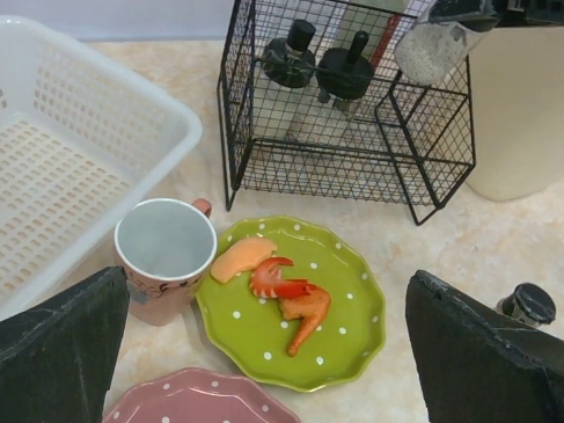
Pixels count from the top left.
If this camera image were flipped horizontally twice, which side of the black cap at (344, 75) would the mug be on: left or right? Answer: left
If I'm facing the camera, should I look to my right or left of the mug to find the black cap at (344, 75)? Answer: left
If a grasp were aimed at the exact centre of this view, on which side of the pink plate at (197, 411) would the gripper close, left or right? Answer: right
